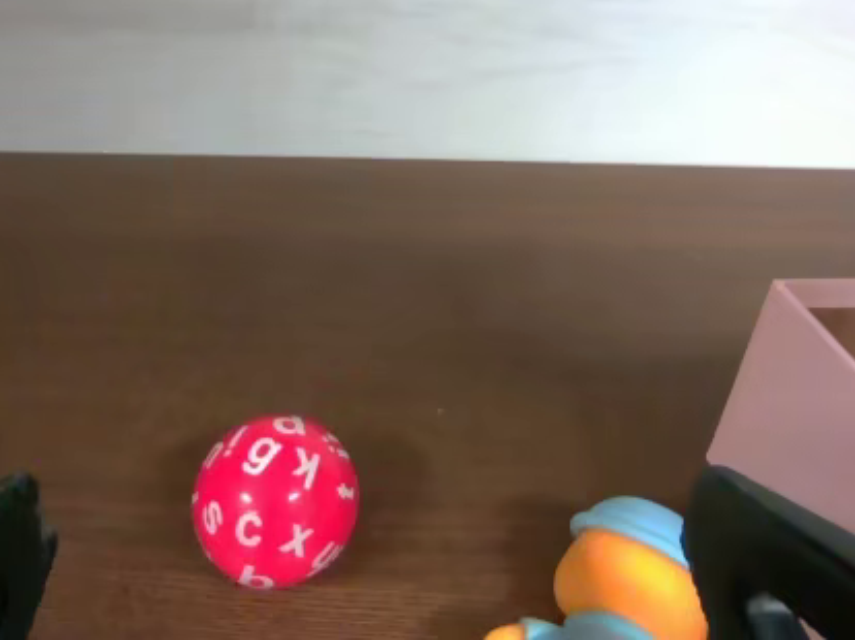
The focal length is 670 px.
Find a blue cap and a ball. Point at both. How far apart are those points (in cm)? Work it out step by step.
Blue cap: pixel (626, 515), depth ≈ 23.7 cm
Ball: pixel (277, 482), depth ≈ 23.9 cm
Difference in the image plane ≈ 12.5 cm
Depth difference = 23.9 - 23.7 = 0.2 cm
Distance = √(difference in the image plane² + depth difference²) = √(12.5² + 0.2²) = 12.5 cm
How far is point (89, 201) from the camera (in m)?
0.557
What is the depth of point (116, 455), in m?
0.323
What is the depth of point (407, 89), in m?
0.594
